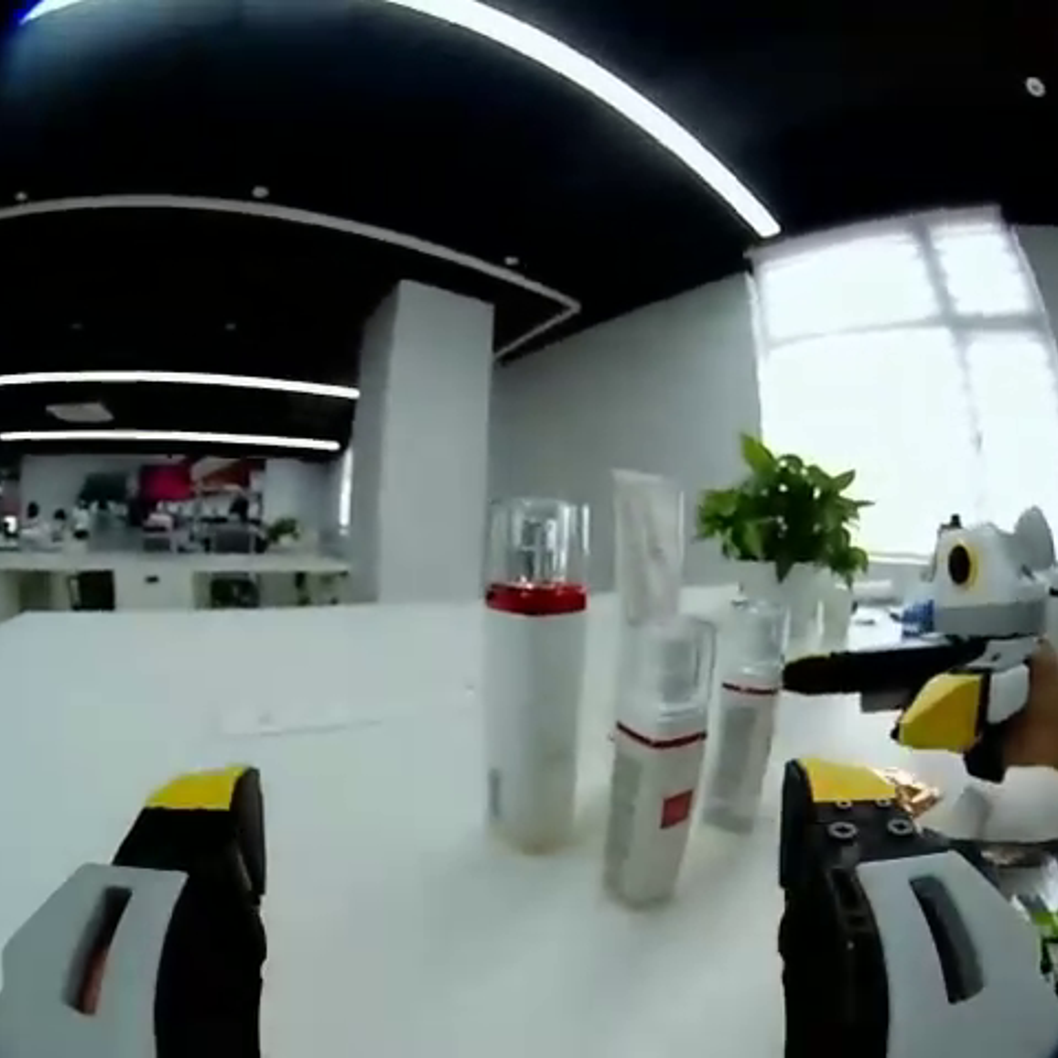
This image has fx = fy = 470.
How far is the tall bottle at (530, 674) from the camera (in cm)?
20.9
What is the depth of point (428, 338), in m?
2.749
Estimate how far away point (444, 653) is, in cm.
59.1
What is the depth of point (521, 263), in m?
2.661
